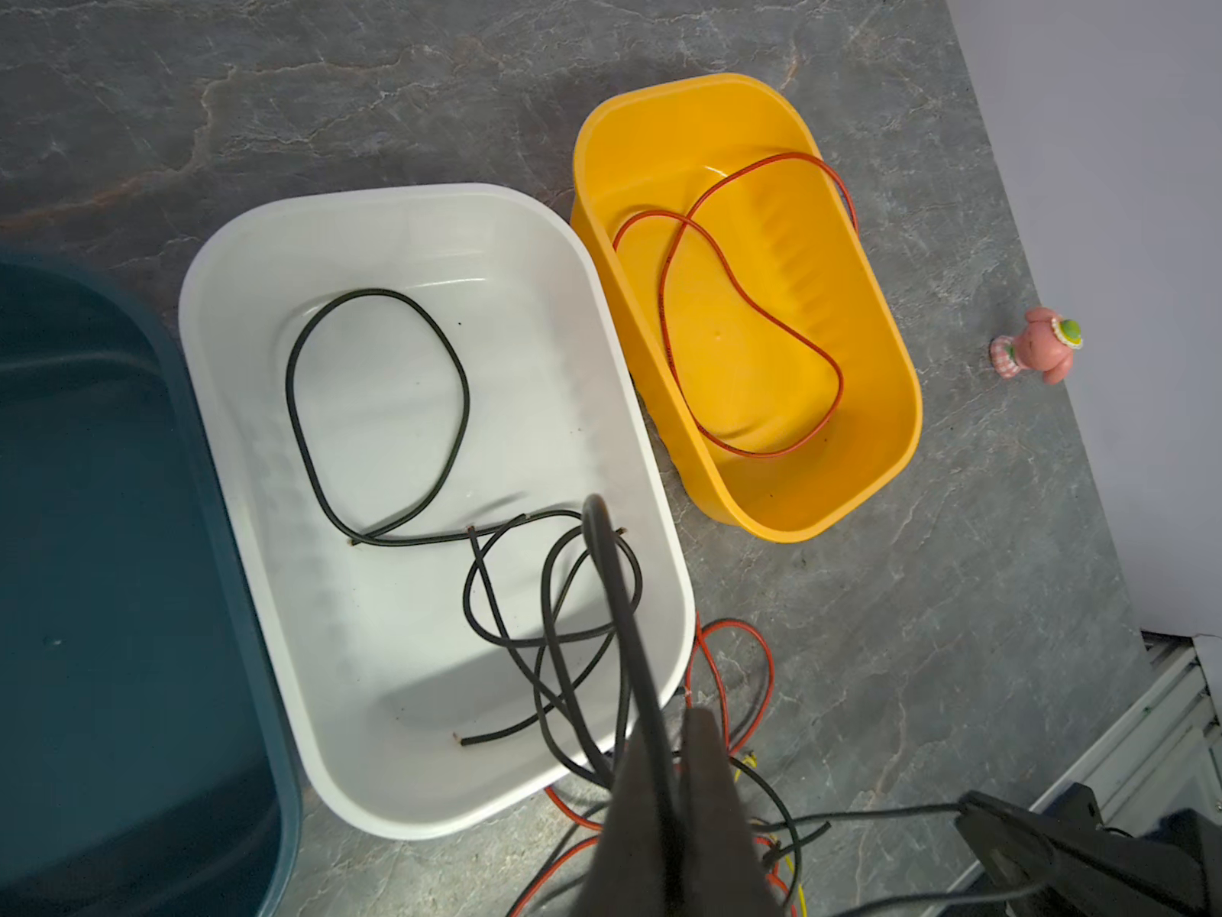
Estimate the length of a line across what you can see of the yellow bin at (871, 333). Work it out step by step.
Actual size: about 24.6 cm
Edges: (662, 85), (834, 524)
Apparent size = sqrt((834 - 662)^2 + (524 - 85)^2) = 471 px
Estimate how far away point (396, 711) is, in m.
0.248
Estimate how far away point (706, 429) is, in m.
0.329
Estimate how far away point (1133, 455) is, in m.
0.502
